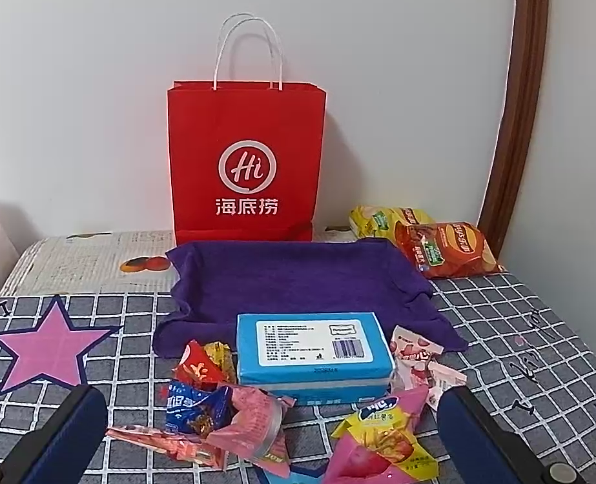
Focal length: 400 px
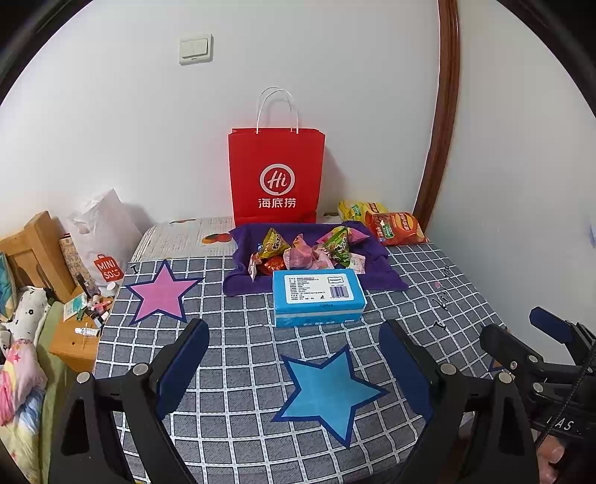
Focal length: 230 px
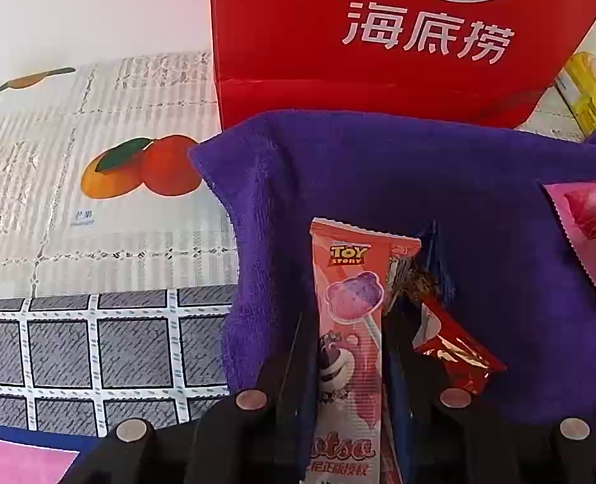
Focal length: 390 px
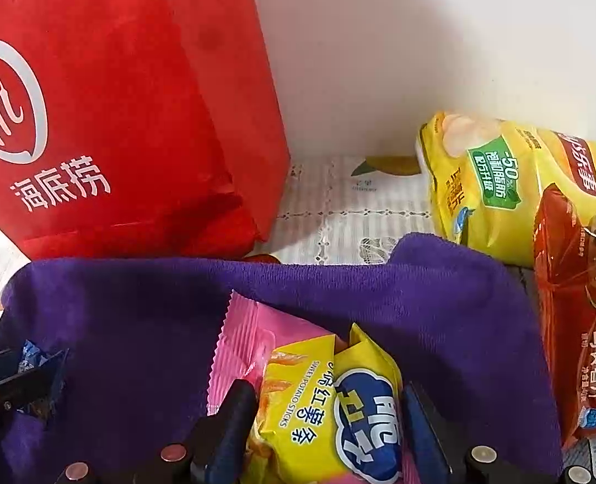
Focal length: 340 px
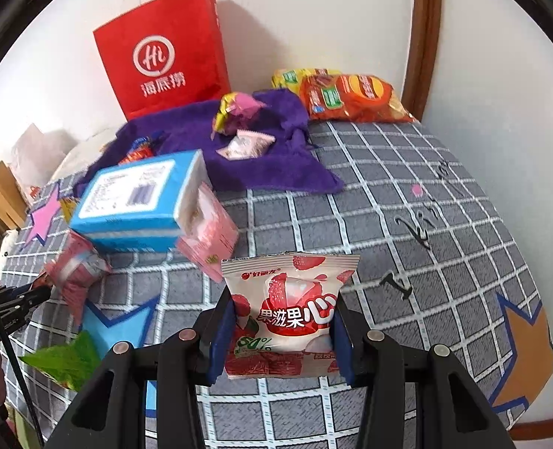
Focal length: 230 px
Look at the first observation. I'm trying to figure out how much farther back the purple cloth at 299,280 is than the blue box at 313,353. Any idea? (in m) Around 0.213 metres deeper.
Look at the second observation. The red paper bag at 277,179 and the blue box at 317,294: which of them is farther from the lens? The red paper bag is further.
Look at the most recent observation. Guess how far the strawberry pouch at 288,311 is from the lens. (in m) About 0.093 metres from the camera.
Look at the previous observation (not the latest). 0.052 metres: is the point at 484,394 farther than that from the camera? yes
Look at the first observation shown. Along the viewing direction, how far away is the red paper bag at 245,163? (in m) Somewhere near 0.568 metres.
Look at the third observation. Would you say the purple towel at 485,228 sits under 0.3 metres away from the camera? yes
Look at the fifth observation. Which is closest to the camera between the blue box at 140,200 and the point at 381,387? The point at 381,387 is closer.
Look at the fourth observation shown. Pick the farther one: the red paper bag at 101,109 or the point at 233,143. The point at 233,143 lies farther out.
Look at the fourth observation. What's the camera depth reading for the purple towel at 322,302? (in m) Approximately 0.148 metres.
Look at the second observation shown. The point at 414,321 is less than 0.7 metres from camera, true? yes
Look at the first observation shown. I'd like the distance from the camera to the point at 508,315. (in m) The point at 508,315 sits about 0.557 metres away.
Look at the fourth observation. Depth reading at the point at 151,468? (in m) It's 0.059 metres away.
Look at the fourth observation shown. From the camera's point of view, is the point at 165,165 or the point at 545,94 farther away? Farther: the point at 545,94
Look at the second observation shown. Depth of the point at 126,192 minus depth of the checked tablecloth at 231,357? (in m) The point at 126,192 is farther by 0.223 metres.
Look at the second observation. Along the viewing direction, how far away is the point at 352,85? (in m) That's 0.500 metres.
